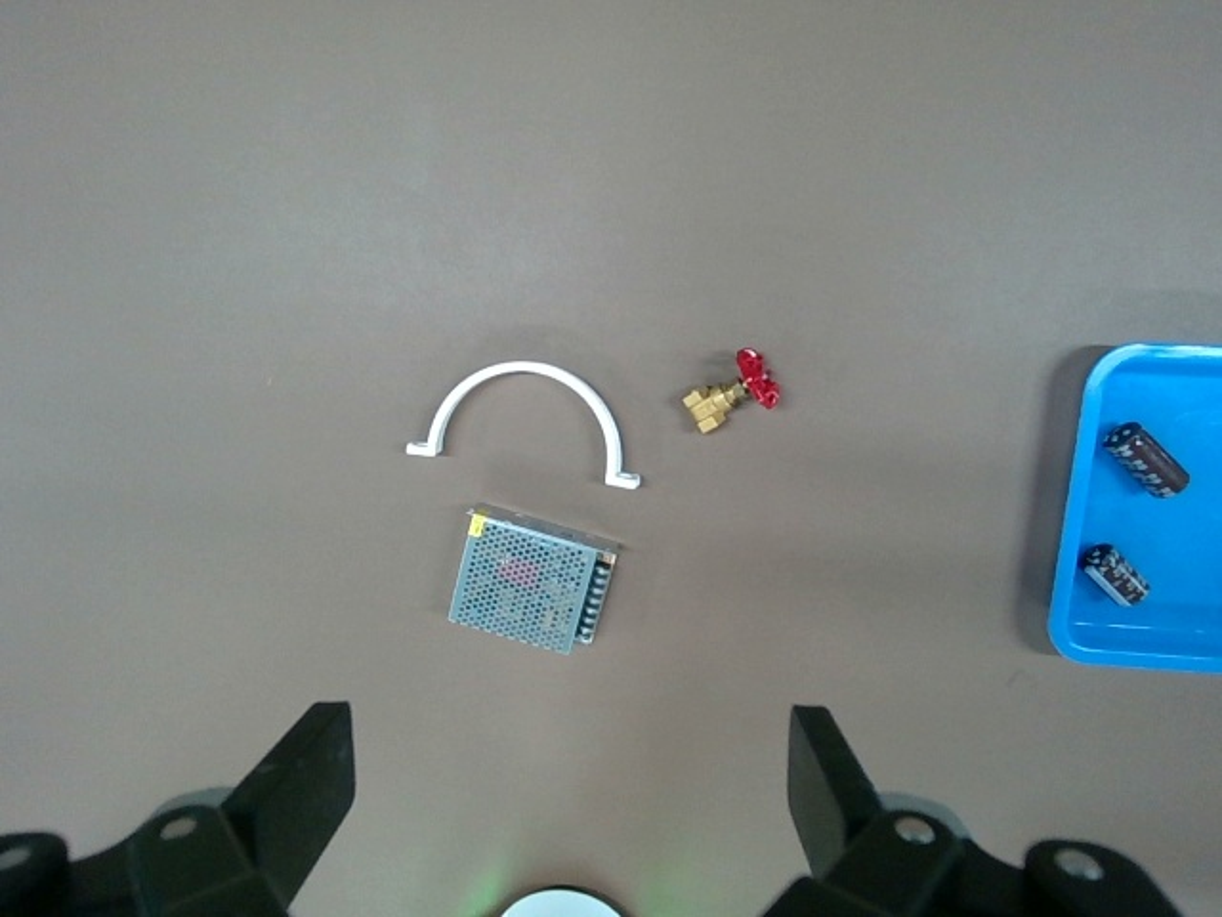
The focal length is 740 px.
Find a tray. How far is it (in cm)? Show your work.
Pixel: (1165, 386)
Endpoints: (1135, 344), (1135, 665)
Size in the image = 665 − 344 = 321 px
Actual size ≈ 26.1 cm
Depth = focal length × actual size ÷ size in the image = 740 × 26.1 ÷ 321 = 60.2 cm
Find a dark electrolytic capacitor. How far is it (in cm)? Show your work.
Pixel: (1152, 467)
Endpoints: (1114, 428), (1178, 491)
Size in the image = √((1178 − 1114)² + (491 − 428)²) = 90 px
Actual size ≈ 6.9 cm
Depth = focal length × actual size ÷ size in the image = 740 × 6.9 ÷ 90 = 56.7 cm
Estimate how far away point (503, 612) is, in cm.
63.7
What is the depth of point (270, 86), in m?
0.607
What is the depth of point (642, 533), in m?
0.649
